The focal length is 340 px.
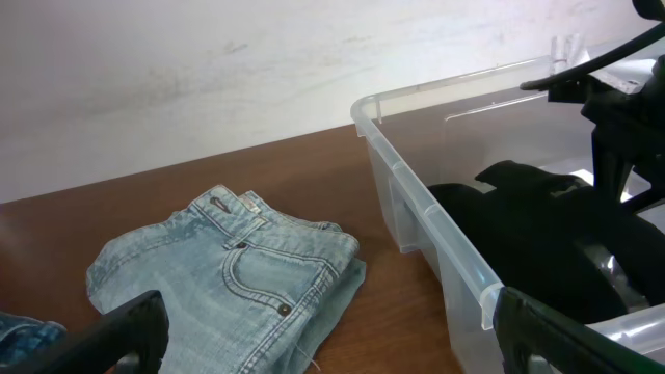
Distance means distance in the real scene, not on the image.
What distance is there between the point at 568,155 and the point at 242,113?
0.50 m

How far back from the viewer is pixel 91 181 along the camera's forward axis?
0.62m

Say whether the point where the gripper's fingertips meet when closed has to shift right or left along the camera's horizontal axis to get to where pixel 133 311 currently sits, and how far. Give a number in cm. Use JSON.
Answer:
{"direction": "left", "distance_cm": 4.7}

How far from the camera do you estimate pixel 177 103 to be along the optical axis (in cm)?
57.2

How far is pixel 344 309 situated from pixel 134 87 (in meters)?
0.50

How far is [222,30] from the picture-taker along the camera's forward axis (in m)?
0.53

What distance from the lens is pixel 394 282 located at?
312 mm

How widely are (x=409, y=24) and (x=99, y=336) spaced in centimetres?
60.9

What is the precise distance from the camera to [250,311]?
0.24 metres

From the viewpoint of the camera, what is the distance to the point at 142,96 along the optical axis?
21.93 inches

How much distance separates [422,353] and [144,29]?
57.2 cm

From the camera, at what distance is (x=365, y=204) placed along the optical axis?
42.0 centimetres

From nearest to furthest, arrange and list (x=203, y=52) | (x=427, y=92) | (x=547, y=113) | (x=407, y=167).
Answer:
(x=407, y=167), (x=427, y=92), (x=547, y=113), (x=203, y=52)

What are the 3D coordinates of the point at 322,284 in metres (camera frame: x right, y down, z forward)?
(-0.009, 0.076, 0.266)

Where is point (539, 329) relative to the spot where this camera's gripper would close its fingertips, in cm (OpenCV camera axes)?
(4.7, -0.2, -2.0)

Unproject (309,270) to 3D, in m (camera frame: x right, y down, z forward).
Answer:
(-0.021, 0.068, 0.278)

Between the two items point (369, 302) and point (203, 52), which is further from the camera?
point (203, 52)

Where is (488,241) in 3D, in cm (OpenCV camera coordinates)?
(11.5, 4.0, 25.0)

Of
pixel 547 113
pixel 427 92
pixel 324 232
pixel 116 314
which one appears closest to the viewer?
pixel 116 314

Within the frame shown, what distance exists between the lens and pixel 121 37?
51.1 cm

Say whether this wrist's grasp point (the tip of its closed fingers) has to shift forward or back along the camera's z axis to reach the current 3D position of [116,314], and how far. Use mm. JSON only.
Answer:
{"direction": "back", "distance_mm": 18}

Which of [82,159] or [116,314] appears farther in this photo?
[82,159]

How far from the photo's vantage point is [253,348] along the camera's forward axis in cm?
22.0

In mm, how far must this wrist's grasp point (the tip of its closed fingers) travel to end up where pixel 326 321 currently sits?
196

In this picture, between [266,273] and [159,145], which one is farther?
[159,145]

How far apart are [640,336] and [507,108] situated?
28.3 centimetres

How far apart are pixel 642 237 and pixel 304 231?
0.831 feet
